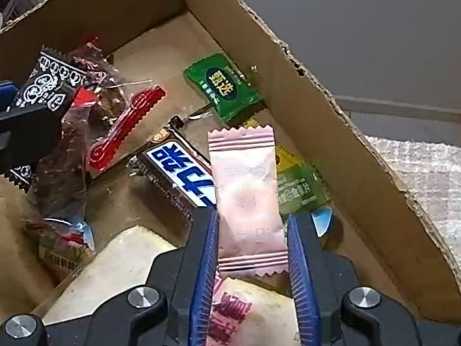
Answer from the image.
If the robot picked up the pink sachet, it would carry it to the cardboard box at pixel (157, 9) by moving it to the left in the frame.
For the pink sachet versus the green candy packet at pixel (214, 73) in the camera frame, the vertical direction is down.
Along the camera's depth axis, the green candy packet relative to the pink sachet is farther.
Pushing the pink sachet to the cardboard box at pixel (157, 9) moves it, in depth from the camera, farther
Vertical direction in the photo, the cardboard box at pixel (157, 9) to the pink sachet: down.
